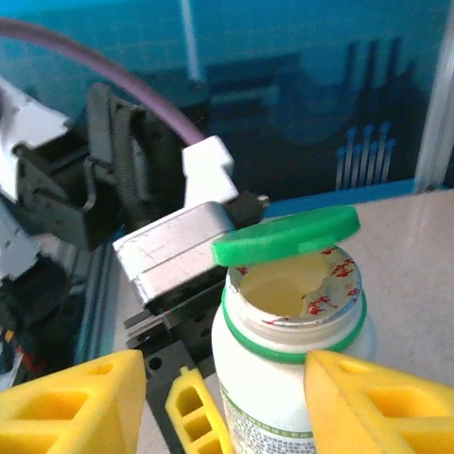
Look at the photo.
is the gripper right of the torn foil seal near 332,285
Return JSON.
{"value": false}
I'm the arm. In my wrist camera, how far is the torn foil seal near 332,285 above or below where I'm pointing, in cm? Return JSON. Positive means down.
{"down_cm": -1.5}
remaining gripper advance to the torn foil seal near 332,285, in cm? Return JSON.
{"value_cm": 1.5}
